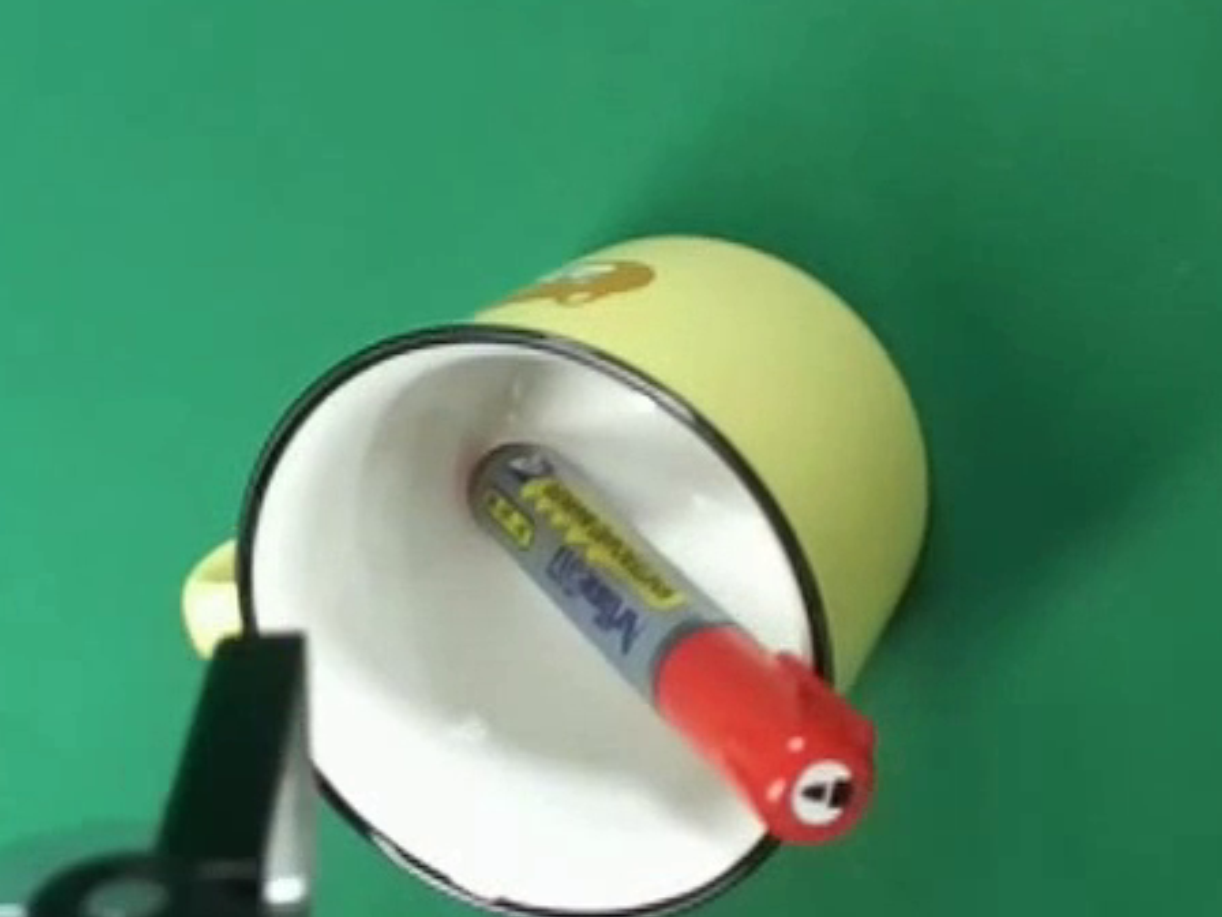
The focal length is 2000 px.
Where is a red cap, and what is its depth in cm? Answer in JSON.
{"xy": [748, 700], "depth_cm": 27.1}
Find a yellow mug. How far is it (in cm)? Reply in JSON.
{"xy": [675, 358], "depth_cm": 28.8}
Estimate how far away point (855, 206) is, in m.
0.344
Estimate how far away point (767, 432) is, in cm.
28.7
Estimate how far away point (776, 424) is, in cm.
29.2
